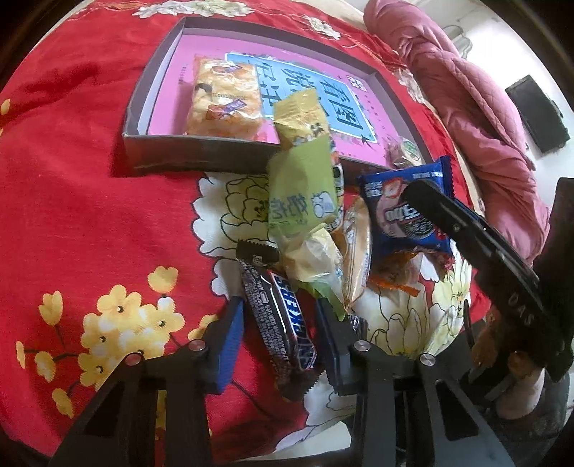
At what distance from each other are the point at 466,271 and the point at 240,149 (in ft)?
1.024

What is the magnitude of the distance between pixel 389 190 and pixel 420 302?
0.370ft

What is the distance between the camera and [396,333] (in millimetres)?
151

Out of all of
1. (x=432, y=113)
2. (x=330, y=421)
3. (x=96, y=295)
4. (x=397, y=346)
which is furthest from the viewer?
(x=432, y=113)

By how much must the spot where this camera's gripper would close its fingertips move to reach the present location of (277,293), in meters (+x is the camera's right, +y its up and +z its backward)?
(-0.002, 0.013, 0.029)

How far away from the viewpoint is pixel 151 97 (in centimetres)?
11.6

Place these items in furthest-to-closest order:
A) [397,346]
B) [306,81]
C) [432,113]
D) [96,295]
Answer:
[432,113], [306,81], [397,346], [96,295]

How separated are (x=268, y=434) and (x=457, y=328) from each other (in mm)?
269

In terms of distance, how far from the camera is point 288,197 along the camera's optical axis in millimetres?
106

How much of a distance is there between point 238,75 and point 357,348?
0.180 meters

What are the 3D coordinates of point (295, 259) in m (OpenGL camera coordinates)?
(0.007, -0.007, -0.108)

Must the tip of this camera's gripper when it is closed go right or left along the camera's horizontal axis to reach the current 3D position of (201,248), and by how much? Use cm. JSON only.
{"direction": "left", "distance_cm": 4.4}

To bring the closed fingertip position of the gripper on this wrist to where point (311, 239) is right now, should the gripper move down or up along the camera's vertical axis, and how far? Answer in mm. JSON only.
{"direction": "up", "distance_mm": 38}

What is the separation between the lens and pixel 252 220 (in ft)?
0.437

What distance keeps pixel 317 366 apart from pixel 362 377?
0.040 meters

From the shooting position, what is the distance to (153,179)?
0.358 ft

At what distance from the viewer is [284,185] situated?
0.347 feet

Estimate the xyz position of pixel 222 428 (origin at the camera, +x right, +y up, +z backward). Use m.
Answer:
(-0.031, -0.095, -0.084)

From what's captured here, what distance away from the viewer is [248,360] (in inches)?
4.09

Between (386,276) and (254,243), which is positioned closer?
(254,243)

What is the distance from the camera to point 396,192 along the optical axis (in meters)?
0.133

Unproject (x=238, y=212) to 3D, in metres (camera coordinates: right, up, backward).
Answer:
(-0.026, 0.020, -0.130)

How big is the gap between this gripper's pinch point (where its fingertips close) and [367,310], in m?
0.066

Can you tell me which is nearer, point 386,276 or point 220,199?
point 220,199

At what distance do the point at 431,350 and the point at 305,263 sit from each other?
0.666 feet

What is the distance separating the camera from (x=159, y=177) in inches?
4.36

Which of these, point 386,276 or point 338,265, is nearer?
point 338,265
